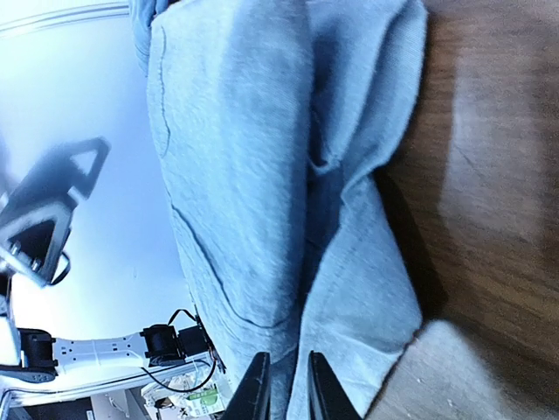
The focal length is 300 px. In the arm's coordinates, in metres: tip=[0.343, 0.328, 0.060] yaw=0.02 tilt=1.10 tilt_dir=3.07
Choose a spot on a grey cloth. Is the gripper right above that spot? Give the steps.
Grey cloth: pixel (280, 100)
Going straight down, the gripper lands at: (344, 343)
Offset right in the image ≈ -0.007 m
Offset up in the image ≈ 0.083 m
Image right, in the arm's axes = (cos(yaw), sin(yaw)) = (cos(0.02), sin(0.02)) = (1.000, 0.020)
Image up, in the arm's axes = (-sin(yaw), cos(yaw)) = (-0.020, 1.000)
Move = offset right × image right + offset up × image up = -0.007 × (1.000, 0.020) + 0.083 × (-0.020, 1.000) = (-0.009, 0.083) m
Target = tip + move = (0.343, 0.328) + (-0.009, 0.083) = (0.334, 0.411) m
Length of the move = √((-0.009)² + 0.083²) = 0.083 m
Lined up (within 0.02 m)? 0.083 ≥ 0.02, so no
